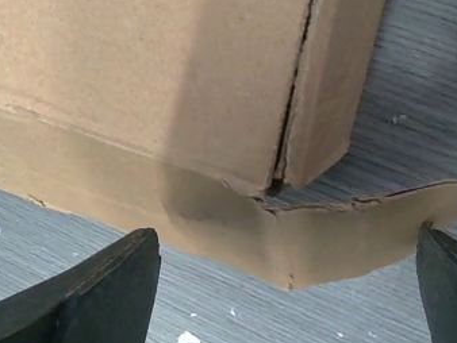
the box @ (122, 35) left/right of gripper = left
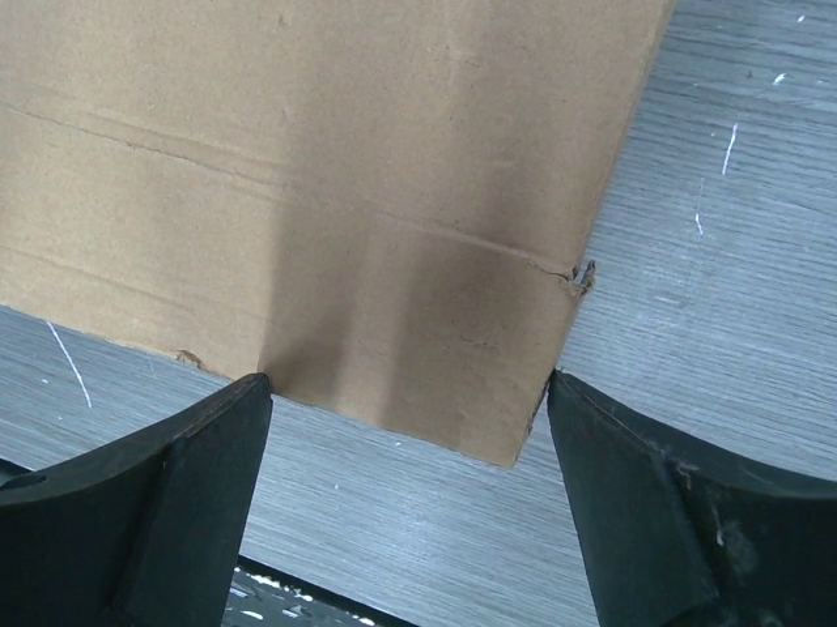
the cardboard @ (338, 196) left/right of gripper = left
